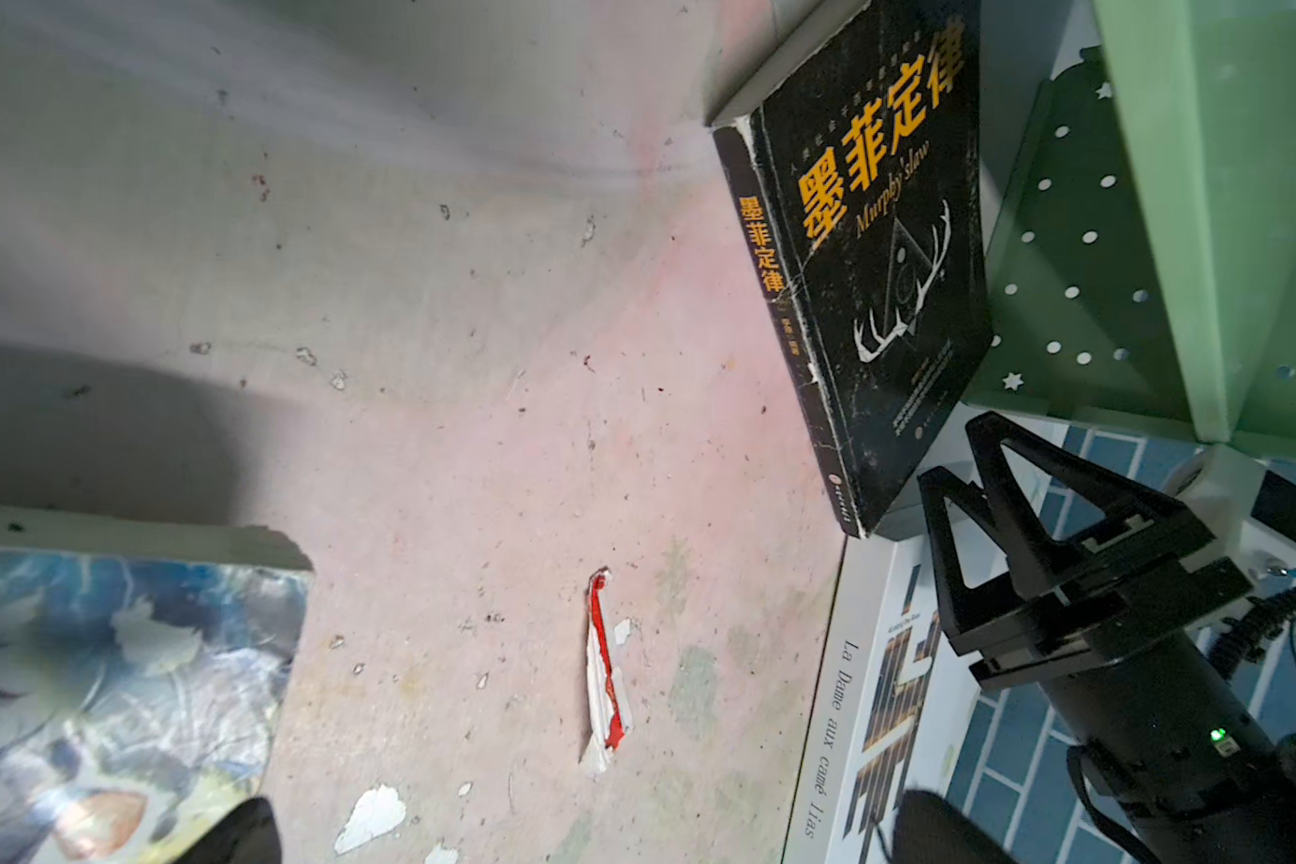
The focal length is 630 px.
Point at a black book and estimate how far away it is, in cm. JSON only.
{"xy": [886, 235], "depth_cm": 26.9}
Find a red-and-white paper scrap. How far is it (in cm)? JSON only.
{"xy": [605, 680], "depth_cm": 23.5}
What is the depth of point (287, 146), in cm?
13.2
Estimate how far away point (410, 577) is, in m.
0.174
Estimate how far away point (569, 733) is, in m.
0.231
